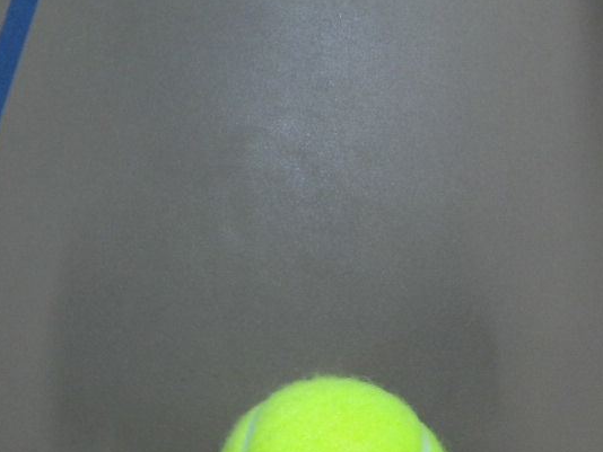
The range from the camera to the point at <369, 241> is 200 mm.
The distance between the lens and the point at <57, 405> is 172 mm.
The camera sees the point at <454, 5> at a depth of 229 mm.
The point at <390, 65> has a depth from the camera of 219 mm.
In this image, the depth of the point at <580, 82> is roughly 228 mm.
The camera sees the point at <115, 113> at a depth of 199 mm.
